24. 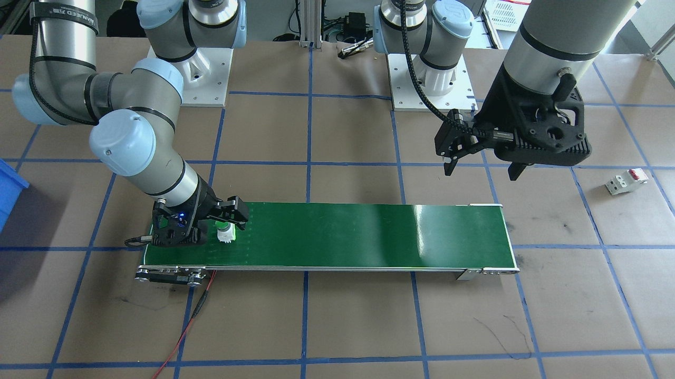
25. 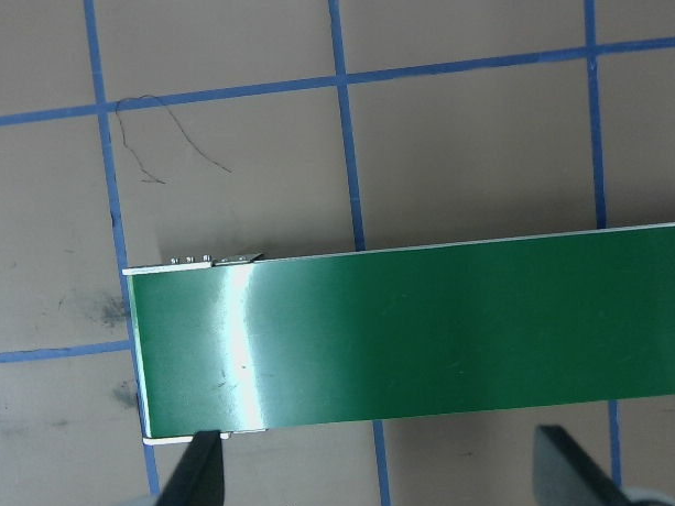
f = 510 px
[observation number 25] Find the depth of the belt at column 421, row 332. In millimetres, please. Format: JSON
{"result_mm": 447}
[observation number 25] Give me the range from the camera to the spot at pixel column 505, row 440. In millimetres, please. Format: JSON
{"result_mm": 524}
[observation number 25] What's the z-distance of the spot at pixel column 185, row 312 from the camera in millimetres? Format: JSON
{"result_mm": 450}
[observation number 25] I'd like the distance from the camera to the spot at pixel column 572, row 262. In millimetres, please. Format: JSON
{"result_mm": 440}
